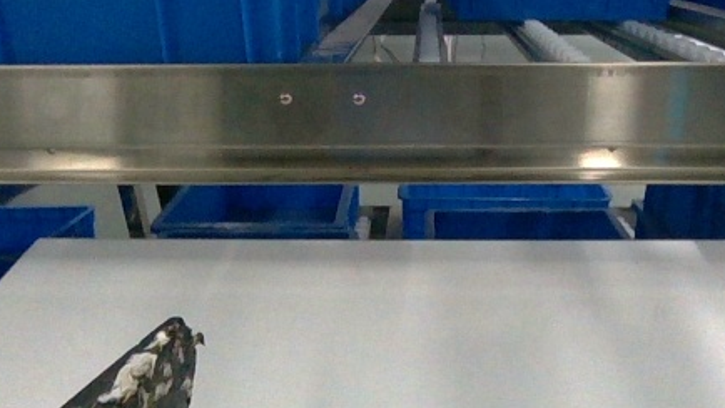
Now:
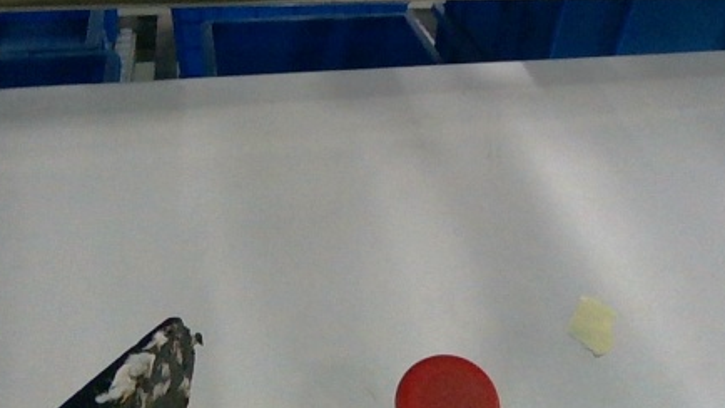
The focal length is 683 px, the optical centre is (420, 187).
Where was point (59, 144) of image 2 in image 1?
[322, 279]
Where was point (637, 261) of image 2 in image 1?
out of view
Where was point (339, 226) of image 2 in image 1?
[521, 355]
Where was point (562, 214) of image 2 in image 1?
[720, 367]
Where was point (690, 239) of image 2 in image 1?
out of view
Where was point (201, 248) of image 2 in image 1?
[413, 359]
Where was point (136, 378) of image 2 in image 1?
on the gripper
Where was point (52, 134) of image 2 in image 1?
[318, 272]
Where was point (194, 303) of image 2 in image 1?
[404, 397]
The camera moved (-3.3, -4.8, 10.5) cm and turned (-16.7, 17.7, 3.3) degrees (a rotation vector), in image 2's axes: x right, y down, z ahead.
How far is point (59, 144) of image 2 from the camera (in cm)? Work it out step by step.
Same point in image 1: (322, 279)
Lens distortion: small
With the camera's turn undone = (322, 279) rotated by (16.7, -17.7, -3.3) degrees = (87, 89)
Disparity in y = 89 − 144 = -55 px
Pixels from centre = 89 − 187 = -98 px
Depth = (focal length × move down − pixels from centre × move ahead) / disparity = (683 × (-4.8) − (-98) × 10.5) / (-55) = (-3278.4 − (-1029)) / (-55) = -2249.4 / (-55) = 40.9 cm
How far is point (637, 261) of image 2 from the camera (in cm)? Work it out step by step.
Same point in image 1: out of view, so can't triangulate
Depth ≈ 40.3 cm
